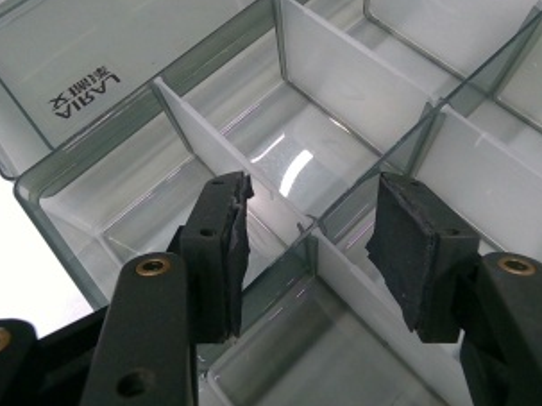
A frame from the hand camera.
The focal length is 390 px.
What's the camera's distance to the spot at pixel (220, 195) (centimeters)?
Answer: About 8.7 centimeters.
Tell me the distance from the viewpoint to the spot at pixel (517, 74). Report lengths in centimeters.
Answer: Its depth is about 13.1 centimeters.
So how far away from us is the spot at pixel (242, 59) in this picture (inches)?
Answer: It's about 6.5 inches away.
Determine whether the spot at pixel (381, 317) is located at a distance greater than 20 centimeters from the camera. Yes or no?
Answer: no
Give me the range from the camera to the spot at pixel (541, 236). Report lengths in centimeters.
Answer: Estimated at 10.5 centimeters.
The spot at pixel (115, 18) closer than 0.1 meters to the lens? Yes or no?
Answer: no
